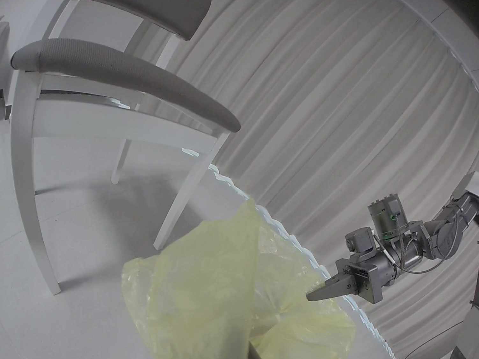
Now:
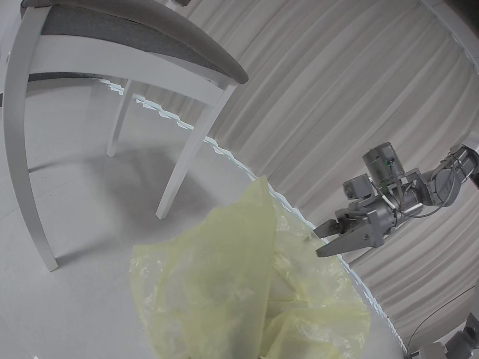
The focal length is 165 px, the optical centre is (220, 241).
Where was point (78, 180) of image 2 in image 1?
[83, 207]
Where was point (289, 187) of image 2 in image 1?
[287, 214]
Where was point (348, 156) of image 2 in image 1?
[347, 183]
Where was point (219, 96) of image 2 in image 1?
[213, 143]
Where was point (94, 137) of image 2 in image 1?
[100, 162]
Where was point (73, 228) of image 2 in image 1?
[76, 255]
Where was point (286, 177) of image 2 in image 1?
[284, 204]
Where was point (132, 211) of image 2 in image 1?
[132, 240]
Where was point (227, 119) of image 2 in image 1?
[229, 147]
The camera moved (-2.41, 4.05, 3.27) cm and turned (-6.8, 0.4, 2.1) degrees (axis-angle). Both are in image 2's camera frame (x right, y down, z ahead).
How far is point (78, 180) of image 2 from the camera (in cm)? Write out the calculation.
In image 1: (83, 207)
Lens distortion: too large to triangulate
Estimated depth ≈ 40.3 cm
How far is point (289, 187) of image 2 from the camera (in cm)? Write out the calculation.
In image 1: (287, 214)
Lens distortion: too large to triangulate
Estimated depth ≈ 122.6 cm
